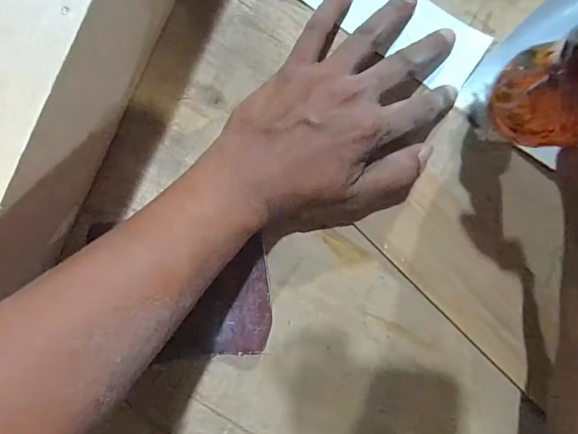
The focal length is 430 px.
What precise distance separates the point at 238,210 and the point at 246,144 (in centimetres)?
4.3

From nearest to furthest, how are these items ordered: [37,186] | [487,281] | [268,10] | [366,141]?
[37,186]
[366,141]
[268,10]
[487,281]

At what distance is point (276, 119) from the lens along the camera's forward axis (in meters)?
0.248

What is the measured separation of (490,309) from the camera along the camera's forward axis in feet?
1.019

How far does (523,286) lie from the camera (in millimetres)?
308

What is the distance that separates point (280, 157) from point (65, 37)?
120 mm

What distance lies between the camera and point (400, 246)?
0.968 feet

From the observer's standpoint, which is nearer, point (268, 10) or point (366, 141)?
point (366, 141)

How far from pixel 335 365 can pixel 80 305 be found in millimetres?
193

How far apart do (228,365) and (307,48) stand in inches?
8.57

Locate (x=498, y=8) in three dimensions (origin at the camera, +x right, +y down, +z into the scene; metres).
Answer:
(0.144, -0.144, 0.284)

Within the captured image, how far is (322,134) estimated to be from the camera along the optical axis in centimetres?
24.1

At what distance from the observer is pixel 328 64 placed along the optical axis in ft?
0.818

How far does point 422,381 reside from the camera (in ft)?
1.040

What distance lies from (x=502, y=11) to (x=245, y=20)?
0.579 ft

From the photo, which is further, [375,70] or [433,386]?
[433,386]

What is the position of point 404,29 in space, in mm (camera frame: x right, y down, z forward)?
(79, -127, 281)

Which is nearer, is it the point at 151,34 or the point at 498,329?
the point at 151,34

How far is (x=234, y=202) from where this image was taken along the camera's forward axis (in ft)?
0.746

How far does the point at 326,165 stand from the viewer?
24.3 centimetres

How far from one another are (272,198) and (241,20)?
0.409ft

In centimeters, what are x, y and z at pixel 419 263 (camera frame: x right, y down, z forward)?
(9.0, 3.1, 29.9)

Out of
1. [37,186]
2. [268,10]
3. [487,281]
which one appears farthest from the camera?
[487,281]
